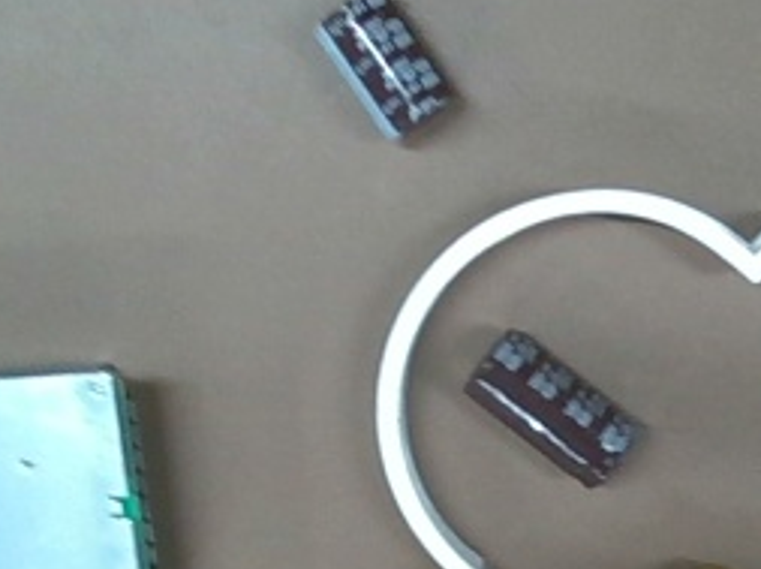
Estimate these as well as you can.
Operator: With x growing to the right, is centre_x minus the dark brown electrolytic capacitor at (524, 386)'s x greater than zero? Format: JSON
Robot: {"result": "no"}
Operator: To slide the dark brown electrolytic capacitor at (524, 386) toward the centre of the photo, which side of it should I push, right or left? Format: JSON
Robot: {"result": "right"}
